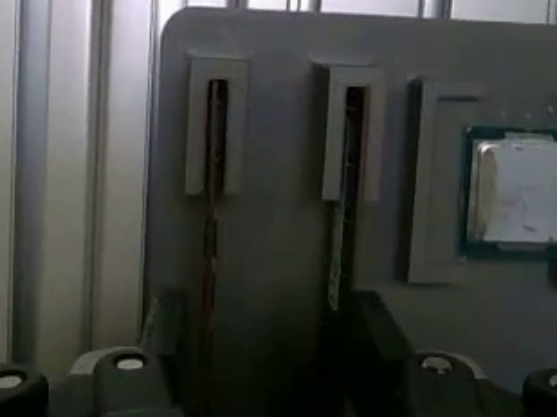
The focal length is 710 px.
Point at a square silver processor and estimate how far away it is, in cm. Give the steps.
Location: (525, 190)
Endpoints: (522, 244), (529, 136)
Apparent size = √((529 − 522)² + (244 − 136)²) = 108 px
Physical size ≈ 3.1 cm
Depth = focal length × physical size / apparent size = 710 × 3.1 / 108 = 20.4 cm
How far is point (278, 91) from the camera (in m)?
0.204
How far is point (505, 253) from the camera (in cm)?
21.1
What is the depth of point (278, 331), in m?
0.212
